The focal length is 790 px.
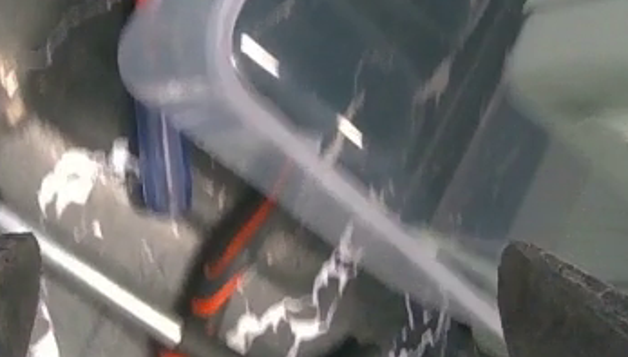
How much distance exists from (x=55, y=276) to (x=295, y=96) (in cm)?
13.4

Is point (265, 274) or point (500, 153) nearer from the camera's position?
point (265, 274)

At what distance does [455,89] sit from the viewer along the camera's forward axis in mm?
415

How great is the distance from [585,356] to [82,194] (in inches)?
9.54

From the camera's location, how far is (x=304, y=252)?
373 millimetres

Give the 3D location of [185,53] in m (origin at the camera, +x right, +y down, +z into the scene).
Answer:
(-0.042, -0.041, 0.252)

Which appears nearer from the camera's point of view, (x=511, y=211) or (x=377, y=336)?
(x=377, y=336)

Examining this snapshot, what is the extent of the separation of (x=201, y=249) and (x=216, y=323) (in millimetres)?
33

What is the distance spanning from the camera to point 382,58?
38.9 centimetres

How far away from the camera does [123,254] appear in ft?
1.065

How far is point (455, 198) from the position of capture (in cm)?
42.0

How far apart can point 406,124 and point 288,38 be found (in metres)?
0.080

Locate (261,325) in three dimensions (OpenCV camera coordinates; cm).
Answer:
(-2.5, 6.8, 36.3)

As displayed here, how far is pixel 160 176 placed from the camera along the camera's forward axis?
323 mm

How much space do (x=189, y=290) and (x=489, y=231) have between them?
0.178 meters

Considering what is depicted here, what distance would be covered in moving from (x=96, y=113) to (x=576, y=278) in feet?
0.778

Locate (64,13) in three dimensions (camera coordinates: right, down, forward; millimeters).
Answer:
(-99, -65, 305)

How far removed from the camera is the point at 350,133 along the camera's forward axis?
15.02 inches

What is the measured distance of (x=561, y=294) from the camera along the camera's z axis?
0.119 m

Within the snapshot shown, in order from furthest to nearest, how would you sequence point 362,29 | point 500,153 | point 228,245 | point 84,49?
1. point 500,153
2. point 362,29
3. point 228,245
4. point 84,49

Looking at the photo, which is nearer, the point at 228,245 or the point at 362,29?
the point at 228,245

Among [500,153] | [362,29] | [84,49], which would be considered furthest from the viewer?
[500,153]

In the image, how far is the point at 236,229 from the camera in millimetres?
346
